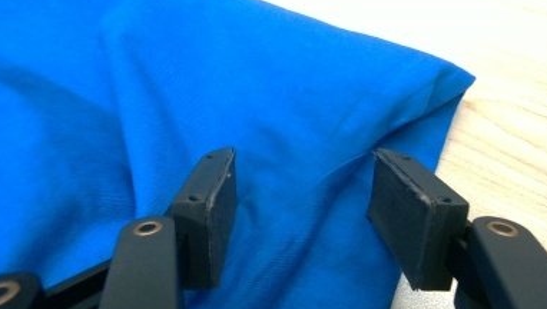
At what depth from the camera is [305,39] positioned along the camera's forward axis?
0.134 m

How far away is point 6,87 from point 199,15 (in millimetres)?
93

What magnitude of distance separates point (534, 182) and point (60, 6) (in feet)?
0.789

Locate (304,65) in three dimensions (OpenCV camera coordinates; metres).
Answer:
(0.013, -0.037, 0.128)

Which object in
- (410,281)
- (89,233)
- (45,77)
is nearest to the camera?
(410,281)

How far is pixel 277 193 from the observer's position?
0.096 metres

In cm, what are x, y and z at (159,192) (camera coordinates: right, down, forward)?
(-3.6, 1.2, 9.7)

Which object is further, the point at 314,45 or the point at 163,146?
the point at 314,45

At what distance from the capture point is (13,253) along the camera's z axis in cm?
9.1

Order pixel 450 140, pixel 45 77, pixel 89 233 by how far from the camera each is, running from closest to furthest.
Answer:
pixel 89 233, pixel 450 140, pixel 45 77

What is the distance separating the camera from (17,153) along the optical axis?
0.364 ft

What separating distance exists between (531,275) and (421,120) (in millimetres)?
69

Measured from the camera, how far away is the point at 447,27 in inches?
6.08

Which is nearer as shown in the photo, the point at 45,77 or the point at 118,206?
the point at 118,206

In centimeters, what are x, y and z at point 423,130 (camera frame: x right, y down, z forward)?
(5.2, -0.8, 10.8)

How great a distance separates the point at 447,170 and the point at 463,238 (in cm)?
5.6

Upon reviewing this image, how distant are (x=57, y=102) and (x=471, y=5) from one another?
0.207m

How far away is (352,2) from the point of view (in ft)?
0.546

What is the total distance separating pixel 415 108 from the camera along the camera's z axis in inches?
4.26

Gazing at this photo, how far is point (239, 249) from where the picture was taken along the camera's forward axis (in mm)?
88

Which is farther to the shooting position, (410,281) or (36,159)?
(36,159)

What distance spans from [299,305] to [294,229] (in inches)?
0.78

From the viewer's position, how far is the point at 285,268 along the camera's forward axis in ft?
0.279
